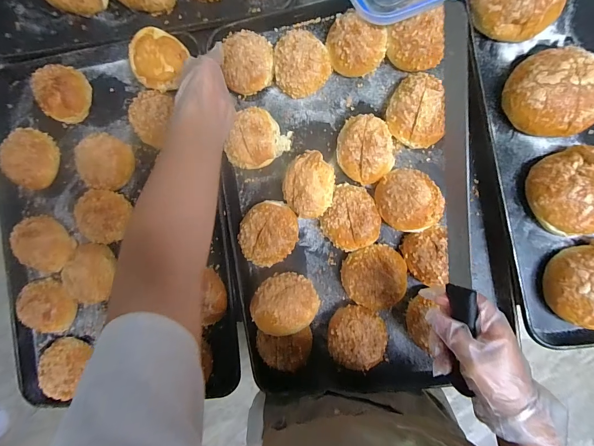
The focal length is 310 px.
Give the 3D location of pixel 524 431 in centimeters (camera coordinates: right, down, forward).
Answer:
(19.7, 18.0, 27.2)

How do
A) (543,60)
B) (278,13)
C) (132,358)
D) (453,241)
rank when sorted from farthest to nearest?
(278,13), (543,60), (453,241), (132,358)

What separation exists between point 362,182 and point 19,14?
2.238 feet

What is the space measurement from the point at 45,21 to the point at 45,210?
1.159 feet

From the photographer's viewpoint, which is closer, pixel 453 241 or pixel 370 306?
pixel 453 241

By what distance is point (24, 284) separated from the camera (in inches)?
21.06

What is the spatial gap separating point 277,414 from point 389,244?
306 millimetres

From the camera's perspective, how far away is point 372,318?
0.460 meters

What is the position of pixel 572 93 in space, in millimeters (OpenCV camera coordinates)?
(346, -162, 395)

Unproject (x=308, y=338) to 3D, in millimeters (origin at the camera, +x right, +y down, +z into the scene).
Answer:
(18, 178, 485)

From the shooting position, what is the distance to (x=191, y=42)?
0.508 metres

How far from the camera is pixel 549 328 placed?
0.447 meters

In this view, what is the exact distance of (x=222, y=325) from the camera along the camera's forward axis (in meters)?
0.526

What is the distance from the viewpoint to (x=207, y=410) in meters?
1.242

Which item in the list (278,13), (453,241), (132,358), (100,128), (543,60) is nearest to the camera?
(132,358)

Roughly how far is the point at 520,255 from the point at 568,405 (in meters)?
1.150

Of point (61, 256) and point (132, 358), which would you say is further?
point (61, 256)

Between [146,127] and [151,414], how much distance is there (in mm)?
431

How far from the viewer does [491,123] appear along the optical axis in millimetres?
450

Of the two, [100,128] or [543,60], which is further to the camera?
[100,128]

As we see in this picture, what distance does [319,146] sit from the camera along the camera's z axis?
1.673 ft

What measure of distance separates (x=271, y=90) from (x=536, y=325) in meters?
0.533

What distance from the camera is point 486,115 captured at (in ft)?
1.453
